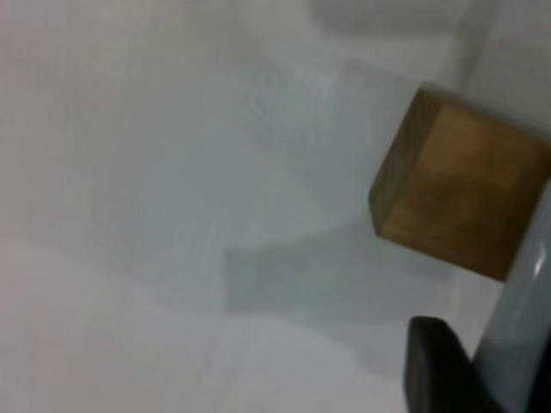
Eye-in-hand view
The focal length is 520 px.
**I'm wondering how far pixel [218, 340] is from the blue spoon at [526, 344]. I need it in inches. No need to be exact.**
3 inches

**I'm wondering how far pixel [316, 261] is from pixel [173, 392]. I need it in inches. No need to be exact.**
2 inches

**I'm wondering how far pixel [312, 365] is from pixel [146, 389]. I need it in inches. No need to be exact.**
2 inches

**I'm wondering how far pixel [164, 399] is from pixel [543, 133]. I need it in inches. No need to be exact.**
5 inches

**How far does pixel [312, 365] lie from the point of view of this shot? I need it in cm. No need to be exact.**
15 centimetres

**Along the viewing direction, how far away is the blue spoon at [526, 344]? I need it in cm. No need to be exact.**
10 centimetres

